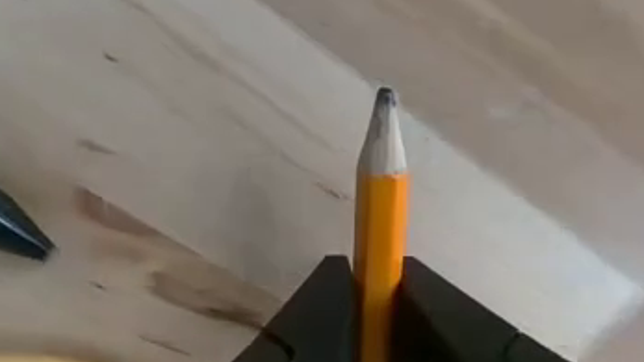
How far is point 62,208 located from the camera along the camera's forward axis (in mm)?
111

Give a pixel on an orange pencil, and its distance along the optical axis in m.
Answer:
(379, 242), 0.089 m

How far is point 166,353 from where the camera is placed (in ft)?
0.411

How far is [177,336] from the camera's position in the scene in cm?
12.4

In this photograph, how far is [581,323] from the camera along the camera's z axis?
0.131 m

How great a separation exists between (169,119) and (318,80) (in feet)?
0.089

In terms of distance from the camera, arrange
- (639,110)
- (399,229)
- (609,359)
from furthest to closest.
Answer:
(609,359) → (639,110) → (399,229)

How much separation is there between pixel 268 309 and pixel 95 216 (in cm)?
3.9

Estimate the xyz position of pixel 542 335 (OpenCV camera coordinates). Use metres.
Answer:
(0.048, 0.034, 0.132)

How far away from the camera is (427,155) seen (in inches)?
4.43

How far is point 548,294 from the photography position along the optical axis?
128mm

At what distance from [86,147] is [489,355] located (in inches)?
3.01

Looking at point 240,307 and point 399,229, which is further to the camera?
point 240,307

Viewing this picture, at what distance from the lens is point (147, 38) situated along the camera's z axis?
100 millimetres

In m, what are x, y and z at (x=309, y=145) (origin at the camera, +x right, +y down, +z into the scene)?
(-0.002, -0.006, 0.110)

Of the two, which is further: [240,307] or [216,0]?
[240,307]

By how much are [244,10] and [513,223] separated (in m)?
0.066

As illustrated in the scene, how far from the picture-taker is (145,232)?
114 millimetres
